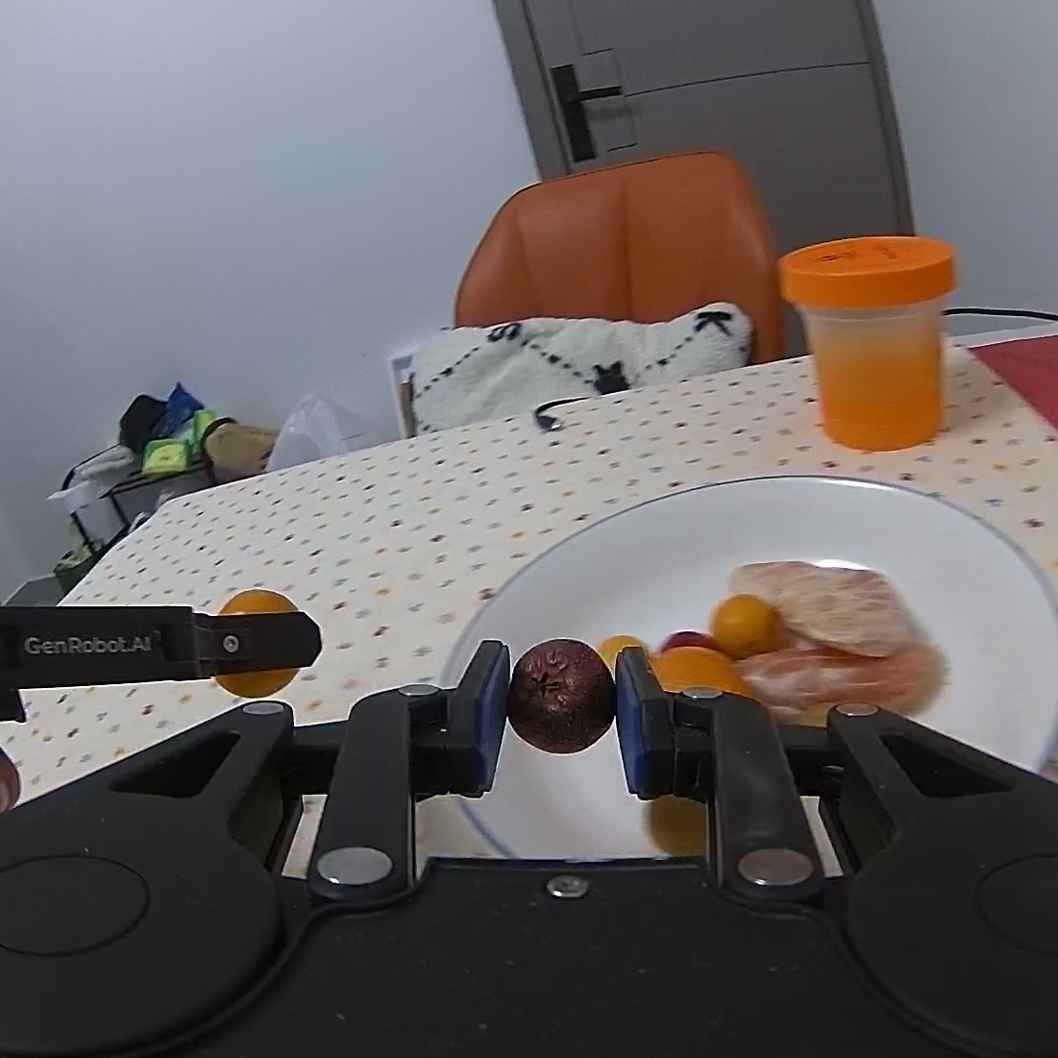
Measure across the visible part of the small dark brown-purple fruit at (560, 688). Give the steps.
Physical size ~ 2.1 cm
Edge pixels: (560, 639), (560, 753)
Size in the image = 753 - 639 = 114 px
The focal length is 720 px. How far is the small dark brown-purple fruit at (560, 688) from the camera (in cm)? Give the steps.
Distance = focal length * physical size / size in the image = 720 * 2.1 / 114 = 13.3 cm
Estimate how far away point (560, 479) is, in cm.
44.8
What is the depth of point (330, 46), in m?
1.441
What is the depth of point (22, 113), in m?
1.462
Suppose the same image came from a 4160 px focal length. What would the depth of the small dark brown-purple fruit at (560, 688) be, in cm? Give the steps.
Distance = focal length * physical size / size in the image = 4160 * 2.1 / 114 = 76.6 cm
